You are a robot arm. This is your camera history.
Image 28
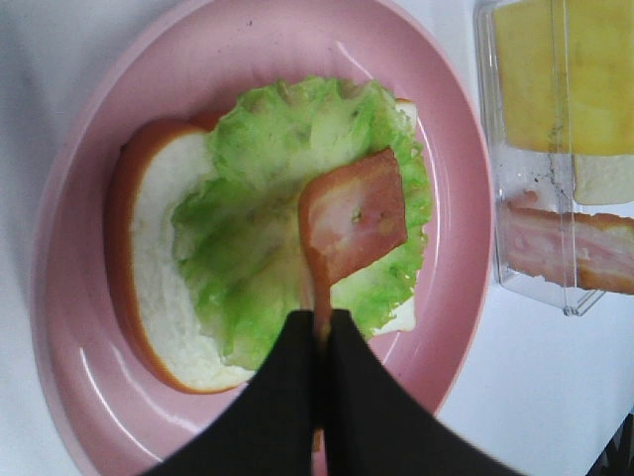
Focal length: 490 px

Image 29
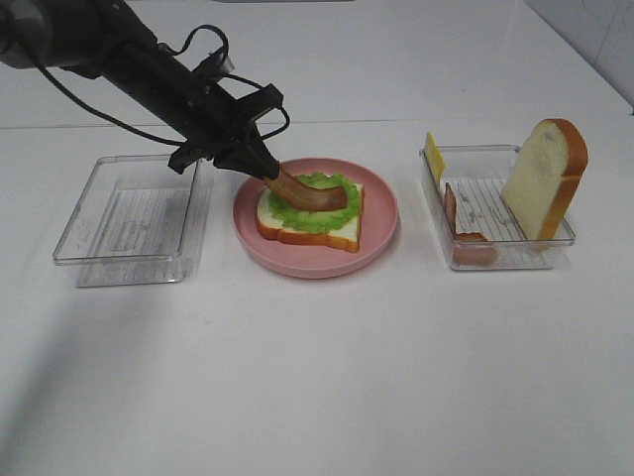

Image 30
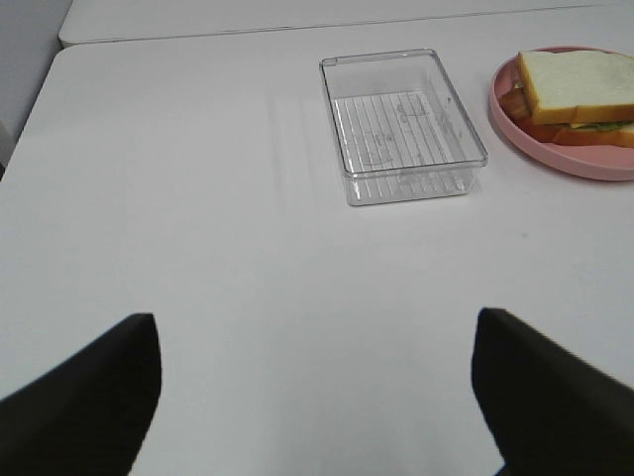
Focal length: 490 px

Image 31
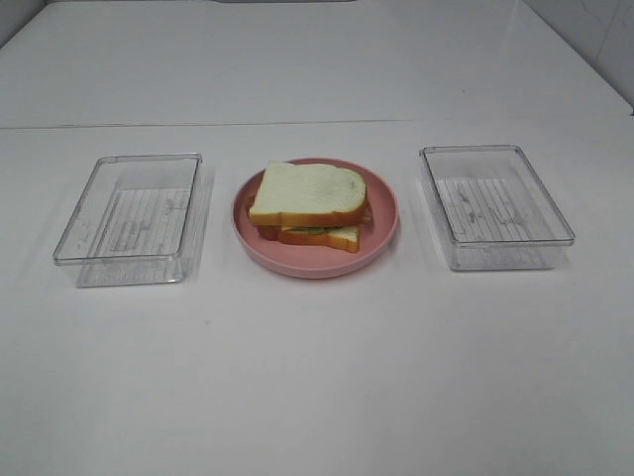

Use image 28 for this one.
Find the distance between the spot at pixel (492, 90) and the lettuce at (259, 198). Around 7.4 inches.
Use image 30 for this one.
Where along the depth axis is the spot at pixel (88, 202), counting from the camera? It's 18.9 inches away.
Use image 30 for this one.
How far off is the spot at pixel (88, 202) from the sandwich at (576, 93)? My estimate is 19.6 inches.
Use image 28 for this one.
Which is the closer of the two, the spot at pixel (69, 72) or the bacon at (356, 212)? That would be the spot at pixel (69, 72).
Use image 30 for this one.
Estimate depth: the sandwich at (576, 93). That's 19.6 inches.
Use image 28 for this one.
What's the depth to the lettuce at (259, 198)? 6.4 inches from the camera.
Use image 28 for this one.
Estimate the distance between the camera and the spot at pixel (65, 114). It's about 6.0 inches away.
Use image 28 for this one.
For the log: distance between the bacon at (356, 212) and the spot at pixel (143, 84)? Approximately 3.4 inches.
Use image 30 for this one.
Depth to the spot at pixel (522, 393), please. The depth is 3.8 inches.
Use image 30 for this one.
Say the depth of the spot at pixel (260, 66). It's 24.8 inches away.
